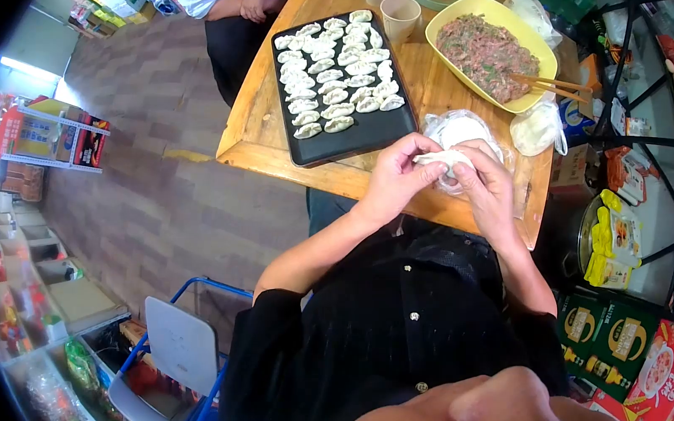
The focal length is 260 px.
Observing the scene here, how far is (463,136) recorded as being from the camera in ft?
1.290

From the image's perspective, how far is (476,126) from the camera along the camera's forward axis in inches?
15.29

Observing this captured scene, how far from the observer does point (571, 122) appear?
2.730ft

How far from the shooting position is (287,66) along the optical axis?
44.8 centimetres

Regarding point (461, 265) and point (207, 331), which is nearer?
point (461, 265)

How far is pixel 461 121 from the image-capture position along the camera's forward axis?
39.1 cm

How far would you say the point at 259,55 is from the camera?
0.478 m

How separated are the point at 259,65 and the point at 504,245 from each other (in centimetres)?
56.0

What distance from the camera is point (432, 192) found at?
0.427 metres

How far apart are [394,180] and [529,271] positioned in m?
0.228

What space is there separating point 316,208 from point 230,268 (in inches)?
32.32

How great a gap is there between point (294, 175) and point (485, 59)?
404 millimetres

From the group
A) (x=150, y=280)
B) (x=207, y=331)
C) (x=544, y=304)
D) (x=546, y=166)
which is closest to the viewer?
(x=544, y=304)

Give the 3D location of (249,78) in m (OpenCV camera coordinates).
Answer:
(-0.193, -0.281, 0.479)

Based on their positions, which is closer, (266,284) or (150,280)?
(266,284)

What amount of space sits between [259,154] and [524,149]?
500mm

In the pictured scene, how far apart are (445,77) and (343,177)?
0.922ft

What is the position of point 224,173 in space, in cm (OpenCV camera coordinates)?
(-55.4, -18.3, 117.7)

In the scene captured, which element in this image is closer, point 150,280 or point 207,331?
point 207,331

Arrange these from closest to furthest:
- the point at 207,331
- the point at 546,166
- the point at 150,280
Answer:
1. the point at 546,166
2. the point at 207,331
3. the point at 150,280

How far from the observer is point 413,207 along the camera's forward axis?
1.434ft

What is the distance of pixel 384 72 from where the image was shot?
0.421 m

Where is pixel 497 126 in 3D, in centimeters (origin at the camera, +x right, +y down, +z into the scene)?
(30.3, -16.5, 40.7)
